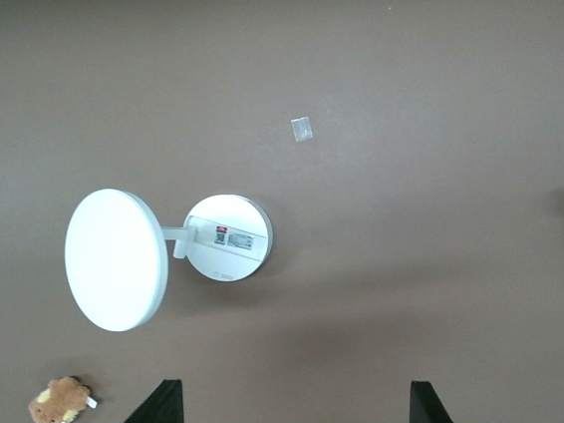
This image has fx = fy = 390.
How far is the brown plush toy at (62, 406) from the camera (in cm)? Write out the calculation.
Physical size ≈ 5.9 cm
Edges: (46, 388), (74, 419)
Apparent size = √((74 - 46)² + (419 - 388)²) = 42 px
Depth = focal length × physical size / apparent size = 390 × 5.9 / 42 = 54.8 cm
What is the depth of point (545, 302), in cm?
54.2
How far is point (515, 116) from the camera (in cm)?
51.2
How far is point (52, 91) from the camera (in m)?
0.532
